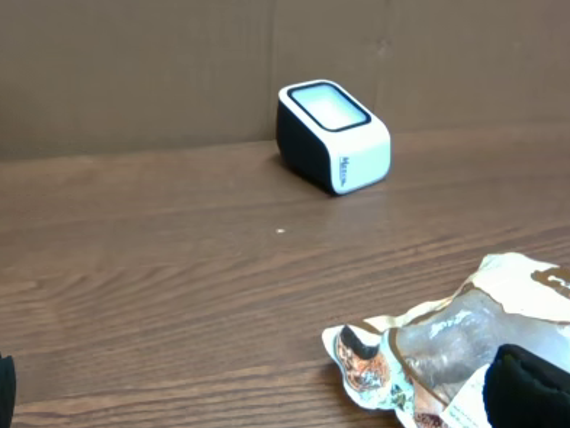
### How far do I need to slide sideways to line up with the brown snack pouch at column 414, row 357?
right 10.6 cm

### Sideways adjustment for the white label at column 461, row 415?
right 11.8 cm

### How much up or down, in tool terms, separates the jaws' aim from the white label at column 461, row 415?
down 13.2 cm

### How far should I advance the hand so its fingertips are level with the brown snack pouch at column 414, row 357?
13.8 cm

